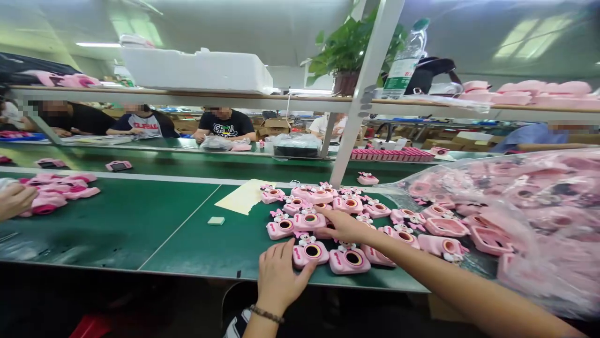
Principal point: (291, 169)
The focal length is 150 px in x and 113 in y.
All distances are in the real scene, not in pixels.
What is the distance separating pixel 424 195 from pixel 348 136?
0.486m

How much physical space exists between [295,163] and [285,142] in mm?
220

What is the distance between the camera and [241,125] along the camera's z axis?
4.940 ft

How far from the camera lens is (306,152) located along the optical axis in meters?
1.033

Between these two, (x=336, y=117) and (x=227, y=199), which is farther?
(x=336, y=117)

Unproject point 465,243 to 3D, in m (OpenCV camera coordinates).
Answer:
(0.542, 0.305, 0.458)

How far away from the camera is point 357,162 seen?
3.731ft

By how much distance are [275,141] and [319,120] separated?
75.9cm

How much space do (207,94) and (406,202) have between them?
36.08 inches

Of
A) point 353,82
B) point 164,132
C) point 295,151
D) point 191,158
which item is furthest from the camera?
point 164,132

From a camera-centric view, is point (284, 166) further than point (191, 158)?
No

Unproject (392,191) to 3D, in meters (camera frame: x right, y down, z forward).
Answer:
(0.463, 0.136, 0.681)

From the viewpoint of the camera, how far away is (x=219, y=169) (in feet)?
4.252

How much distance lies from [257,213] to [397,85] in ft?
2.335

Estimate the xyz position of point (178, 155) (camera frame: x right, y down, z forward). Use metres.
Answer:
(-1.073, -0.173, 1.386)

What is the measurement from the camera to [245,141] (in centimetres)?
119.6

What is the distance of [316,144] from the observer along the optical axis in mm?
1061

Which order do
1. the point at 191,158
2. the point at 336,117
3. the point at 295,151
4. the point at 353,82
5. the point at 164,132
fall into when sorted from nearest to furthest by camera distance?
the point at 353,82 < the point at 336,117 < the point at 295,151 < the point at 191,158 < the point at 164,132

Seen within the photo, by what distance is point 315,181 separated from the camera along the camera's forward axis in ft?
3.370

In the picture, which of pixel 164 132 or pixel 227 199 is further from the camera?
pixel 164 132

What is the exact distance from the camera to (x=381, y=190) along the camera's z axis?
0.687 m

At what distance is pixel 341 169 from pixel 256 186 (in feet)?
1.235

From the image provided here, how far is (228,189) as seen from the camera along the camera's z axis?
67.1cm
